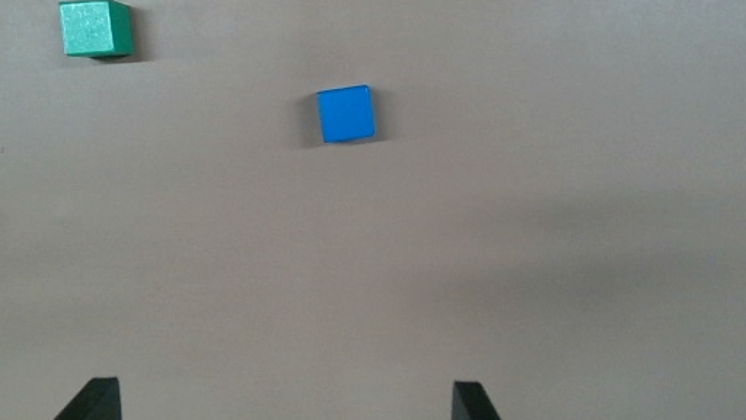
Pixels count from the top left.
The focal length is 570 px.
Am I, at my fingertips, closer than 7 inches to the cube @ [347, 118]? No.
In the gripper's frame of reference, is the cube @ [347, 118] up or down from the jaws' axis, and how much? Up: 3.3 inches.
